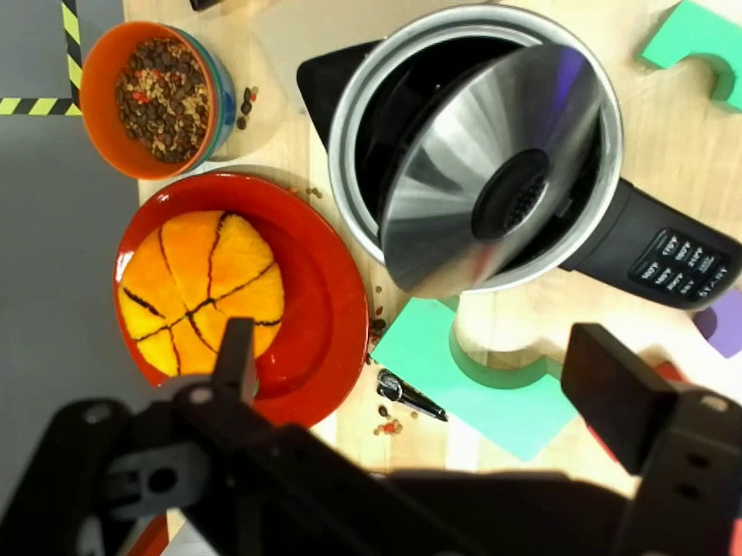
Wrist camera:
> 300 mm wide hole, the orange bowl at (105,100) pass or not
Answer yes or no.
Yes
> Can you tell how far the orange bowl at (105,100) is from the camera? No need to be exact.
476 mm
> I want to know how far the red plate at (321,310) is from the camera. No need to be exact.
506 mm
